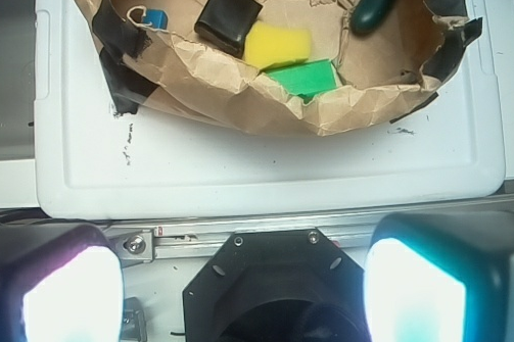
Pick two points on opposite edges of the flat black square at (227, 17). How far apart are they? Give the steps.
True span ≈ 4.0 cm
Opposite edges: (205, 5), (250, 29)
Span in the image = √((250 - 205)² + (29 - 5)²) = 51 px
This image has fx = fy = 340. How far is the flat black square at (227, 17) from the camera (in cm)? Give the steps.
Distance from the camera = focal length · true span / span in the image = 340 · 4.0 / 51 = 26.7 cm
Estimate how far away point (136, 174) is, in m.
0.280
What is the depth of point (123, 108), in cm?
28.4
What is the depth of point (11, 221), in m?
0.282
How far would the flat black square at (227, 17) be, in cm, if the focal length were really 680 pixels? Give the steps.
Distance from the camera = focal length · true span / span in the image = 680 · 4.0 / 51 = 53.3 cm
